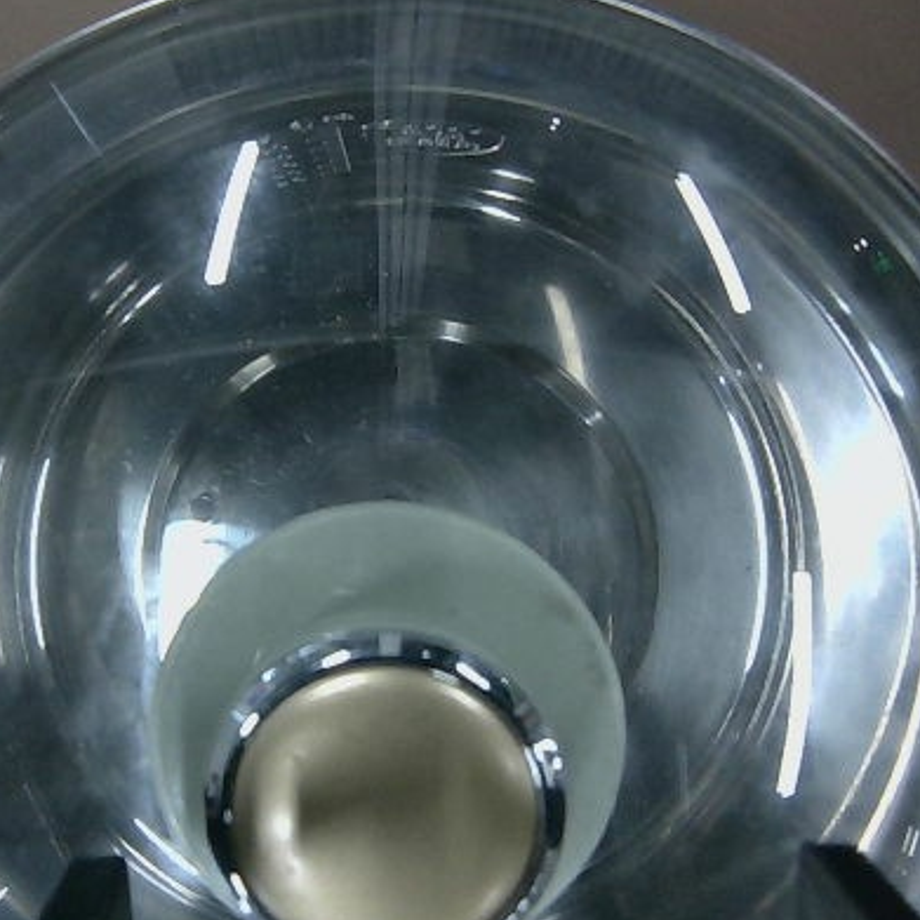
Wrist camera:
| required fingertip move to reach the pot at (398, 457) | Left by 0.6cm, up by 4.9cm, forward by 13.0cm |
